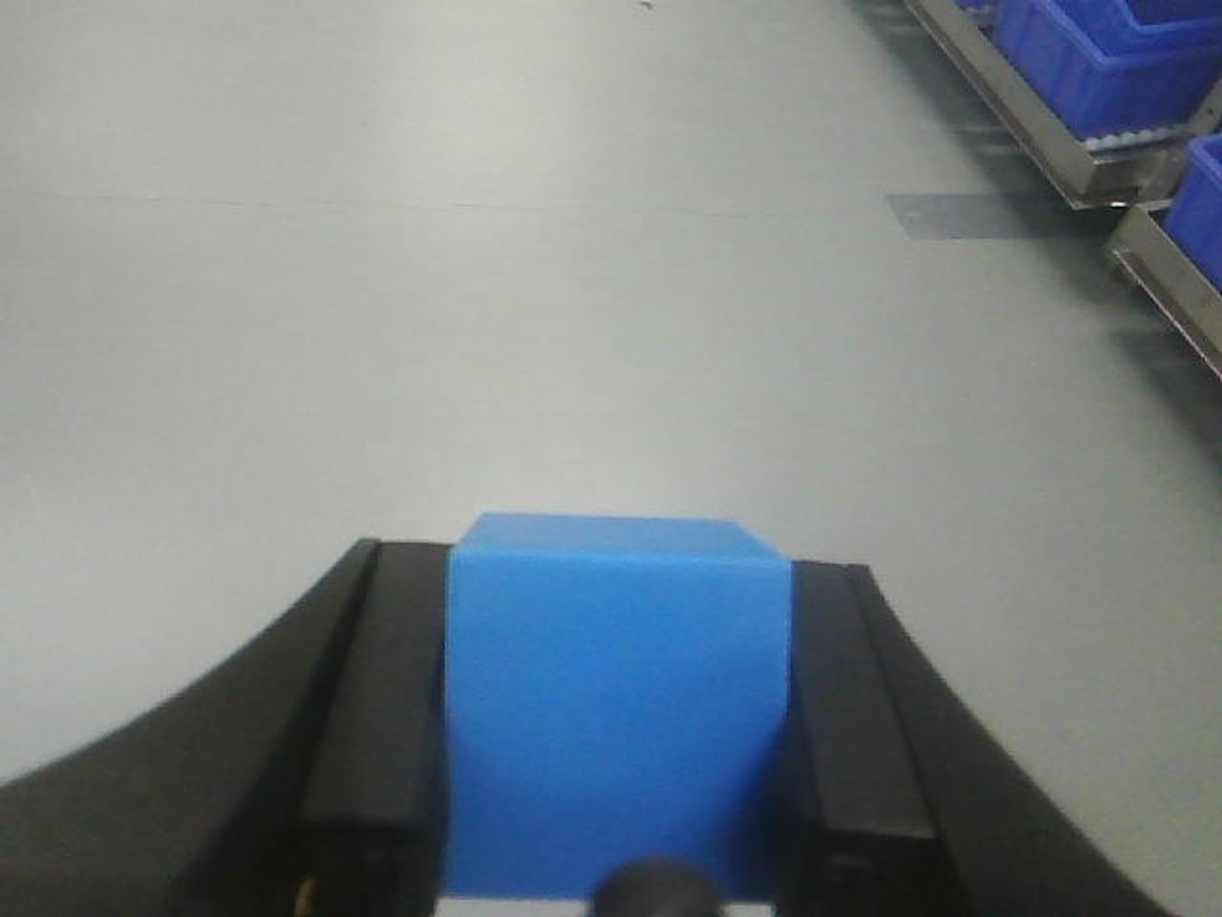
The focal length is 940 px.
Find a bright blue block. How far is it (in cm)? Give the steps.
Position in the image: (617, 648)
Endpoints: (447, 705), (785, 705)
Apparent size = 785 - 447 = 338 px
Actual size ~ 3.3 cm
Distance = focal length * actual size / apparent size = 940 * 3.3 / 338 = 9.2 cm
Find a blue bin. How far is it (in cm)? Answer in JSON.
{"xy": [1194, 220], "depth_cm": 180.0}
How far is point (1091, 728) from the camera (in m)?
1.196
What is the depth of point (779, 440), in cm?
143.3
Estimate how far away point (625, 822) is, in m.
0.096
